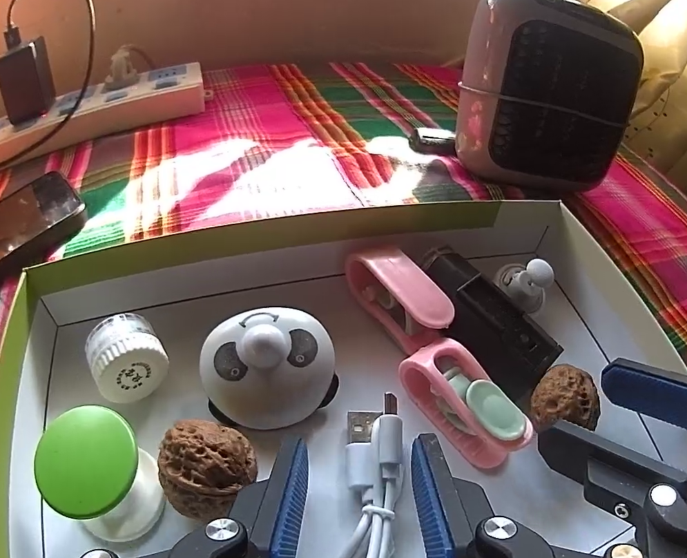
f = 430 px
<question>Depth estimate for the spot at pixel (464, 133), please.</question>
<answer>249 millimeters</answer>
<question>Depth estimate for the spot at pixel (529, 128), please.</question>
<answer>228 millimeters</answer>
<question>Depth estimate for the spot at pixel (220, 138), please.</question>
<answer>275 millimeters</answer>
<question>Depth estimate for the spot at pixel (130, 451), please.</question>
<answer>94 millimeters</answer>
<question>Depth estimate for the spot at pixel (681, 85), please.</question>
<answer>478 millimeters</answer>
